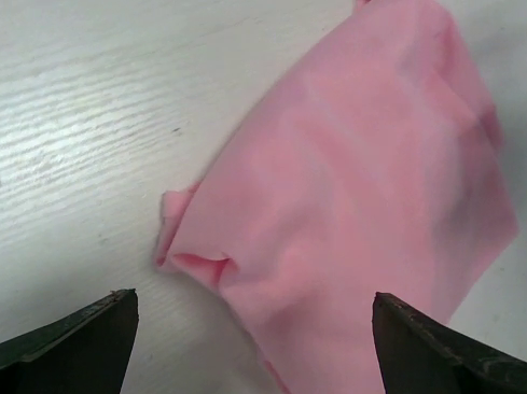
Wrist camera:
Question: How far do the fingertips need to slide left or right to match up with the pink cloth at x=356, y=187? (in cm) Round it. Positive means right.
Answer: +6

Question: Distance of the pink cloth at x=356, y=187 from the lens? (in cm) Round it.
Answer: 24

